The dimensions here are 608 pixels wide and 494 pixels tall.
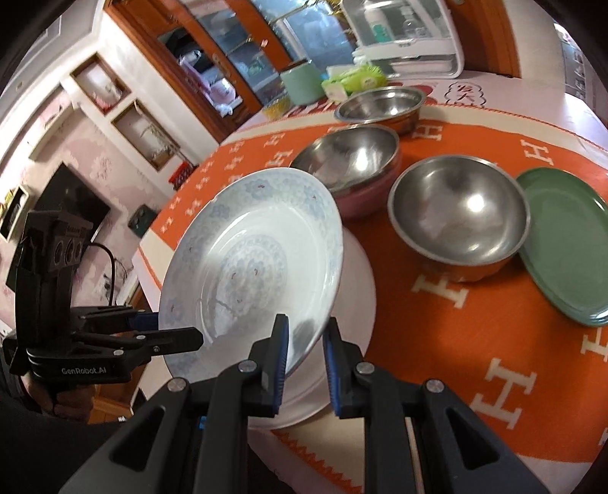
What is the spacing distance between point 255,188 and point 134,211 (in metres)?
1.860

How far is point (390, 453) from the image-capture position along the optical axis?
0.039 metres

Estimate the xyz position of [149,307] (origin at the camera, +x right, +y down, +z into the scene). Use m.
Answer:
(-1.100, 0.326, 1.352)

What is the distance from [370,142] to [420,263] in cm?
13.6

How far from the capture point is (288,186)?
16.6 centimetres

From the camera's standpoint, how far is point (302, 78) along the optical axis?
48.1 centimetres

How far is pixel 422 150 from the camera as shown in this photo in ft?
0.837

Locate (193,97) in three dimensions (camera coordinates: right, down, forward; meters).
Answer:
(-0.705, -1.036, 1.065)

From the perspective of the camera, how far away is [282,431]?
156 millimetres

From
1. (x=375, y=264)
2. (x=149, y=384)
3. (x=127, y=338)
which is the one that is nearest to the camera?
(x=127, y=338)

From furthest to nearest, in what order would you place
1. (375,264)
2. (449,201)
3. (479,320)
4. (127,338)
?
(375,264) → (449,201) → (479,320) → (127,338)

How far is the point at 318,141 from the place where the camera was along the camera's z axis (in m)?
0.250

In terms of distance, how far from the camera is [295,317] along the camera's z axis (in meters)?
0.137

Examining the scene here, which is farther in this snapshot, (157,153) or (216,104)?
(157,153)

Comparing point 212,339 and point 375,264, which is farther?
point 375,264

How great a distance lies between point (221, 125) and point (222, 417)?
1.648 metres

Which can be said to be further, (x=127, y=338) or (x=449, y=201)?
(x=449, y=201)

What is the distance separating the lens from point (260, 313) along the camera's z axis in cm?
15.7

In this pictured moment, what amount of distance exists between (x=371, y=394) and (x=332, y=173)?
0.769 ft

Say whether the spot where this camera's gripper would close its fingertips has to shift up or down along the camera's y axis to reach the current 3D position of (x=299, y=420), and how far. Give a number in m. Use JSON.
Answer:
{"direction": "down", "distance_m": 0.081}

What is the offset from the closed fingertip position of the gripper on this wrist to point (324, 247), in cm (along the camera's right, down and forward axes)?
(1.0, -4.5, 0.7)

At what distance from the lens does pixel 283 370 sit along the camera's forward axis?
8.2cm

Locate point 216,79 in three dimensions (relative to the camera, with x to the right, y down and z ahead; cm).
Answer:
(-79.5, -162.9, 147.9)

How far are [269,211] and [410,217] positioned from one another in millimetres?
112

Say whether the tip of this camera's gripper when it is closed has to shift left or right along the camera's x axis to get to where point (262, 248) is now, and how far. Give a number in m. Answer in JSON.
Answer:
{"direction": "left", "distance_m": 0.034}

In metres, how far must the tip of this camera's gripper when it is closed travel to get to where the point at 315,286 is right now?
0.023

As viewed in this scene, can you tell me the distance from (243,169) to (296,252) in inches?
15.44
